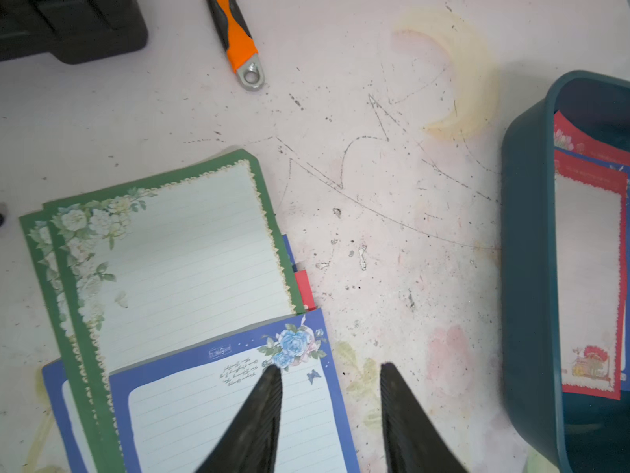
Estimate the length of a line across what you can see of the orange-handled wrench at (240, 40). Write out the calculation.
Physical size ~ 2.6 cm
Edge pixels: (224, 48), (250, 37)
Apparent size = sqrt((250 - 224)**2 + (48 - 37)**2) = 28 px
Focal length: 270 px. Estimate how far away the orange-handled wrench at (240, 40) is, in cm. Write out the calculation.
Depth = focal length * physical size / apparent size = 270 * 2.6 / 28 = 25.1 cm
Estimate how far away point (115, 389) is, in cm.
20.2
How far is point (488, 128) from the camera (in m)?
0.307
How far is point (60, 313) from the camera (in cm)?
20.1
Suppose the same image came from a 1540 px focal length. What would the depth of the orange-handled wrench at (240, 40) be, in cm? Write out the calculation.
Depth = focal length * physical size / apparent size = 1540 * 2.6 / 28 = 143.0 cm
